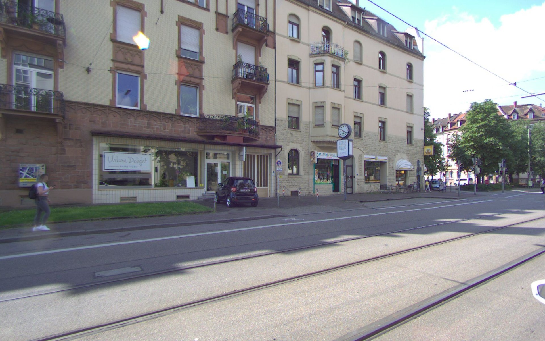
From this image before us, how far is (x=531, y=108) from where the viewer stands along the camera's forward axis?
239ft

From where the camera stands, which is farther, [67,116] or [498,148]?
[498,148]

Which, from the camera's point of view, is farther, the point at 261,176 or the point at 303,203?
the point at 261,176

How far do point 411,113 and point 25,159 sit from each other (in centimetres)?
3361

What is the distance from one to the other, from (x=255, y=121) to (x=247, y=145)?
6.10 ft

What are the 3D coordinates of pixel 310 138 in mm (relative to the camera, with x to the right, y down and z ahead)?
(2957, -2660, 22868)

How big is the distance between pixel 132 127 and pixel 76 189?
412cm

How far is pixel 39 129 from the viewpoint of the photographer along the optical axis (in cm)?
1339

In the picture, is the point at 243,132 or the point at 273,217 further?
the point at 243,132

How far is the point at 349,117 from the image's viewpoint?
26.0 m

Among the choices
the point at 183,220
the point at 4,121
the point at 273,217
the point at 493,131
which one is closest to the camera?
the point at 183,220

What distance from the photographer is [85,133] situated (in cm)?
1441

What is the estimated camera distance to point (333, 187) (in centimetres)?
2518

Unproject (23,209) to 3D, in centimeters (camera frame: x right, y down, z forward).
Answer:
(-959, 134, 1068)

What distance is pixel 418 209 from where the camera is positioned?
1411 centimetres

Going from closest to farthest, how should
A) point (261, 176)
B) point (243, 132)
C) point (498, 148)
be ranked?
point (243, 132)
point (261, 176)
point (498, 148)

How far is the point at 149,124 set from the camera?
636 inches

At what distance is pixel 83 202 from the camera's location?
14.1 m

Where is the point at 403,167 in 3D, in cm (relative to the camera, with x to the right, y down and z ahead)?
(1353, -54, 2926)

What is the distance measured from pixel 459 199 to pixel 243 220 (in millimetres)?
18507

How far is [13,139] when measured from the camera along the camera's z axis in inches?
506

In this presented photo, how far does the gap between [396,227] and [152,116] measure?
14.1m

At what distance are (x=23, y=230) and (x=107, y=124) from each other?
8.33 meters
